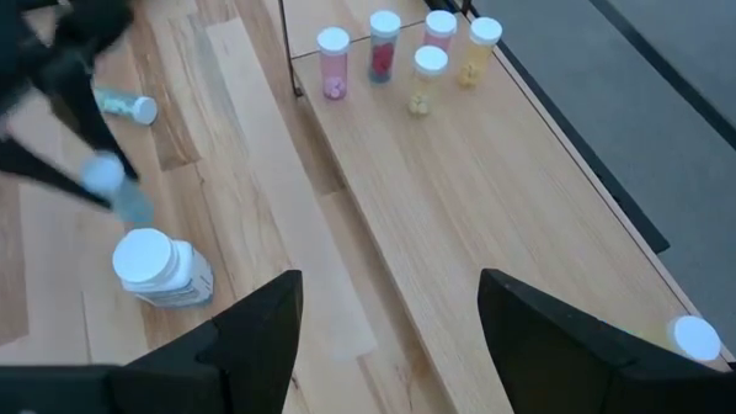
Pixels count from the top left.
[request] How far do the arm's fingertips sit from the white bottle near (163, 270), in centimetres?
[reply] ~21.5 cm.
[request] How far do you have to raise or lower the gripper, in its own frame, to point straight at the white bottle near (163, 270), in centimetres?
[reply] Down: 7.1 cm.
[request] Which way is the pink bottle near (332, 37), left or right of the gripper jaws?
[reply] Left.
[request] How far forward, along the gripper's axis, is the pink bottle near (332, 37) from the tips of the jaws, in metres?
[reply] ~0.264 m.
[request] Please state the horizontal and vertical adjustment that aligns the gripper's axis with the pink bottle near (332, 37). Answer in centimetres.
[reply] Left: 3.2 cm and up: 8.0 cm.
